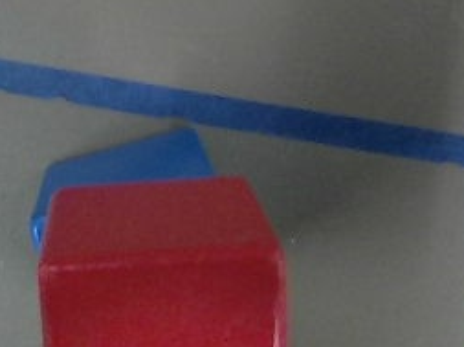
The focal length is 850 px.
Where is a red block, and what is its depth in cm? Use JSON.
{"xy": [160, 278], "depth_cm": 16.2}
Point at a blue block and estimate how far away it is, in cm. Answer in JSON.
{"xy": [173, 155], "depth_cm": 23.8}
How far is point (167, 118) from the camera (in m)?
0.259
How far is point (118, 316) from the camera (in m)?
0.163
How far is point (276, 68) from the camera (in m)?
0.256
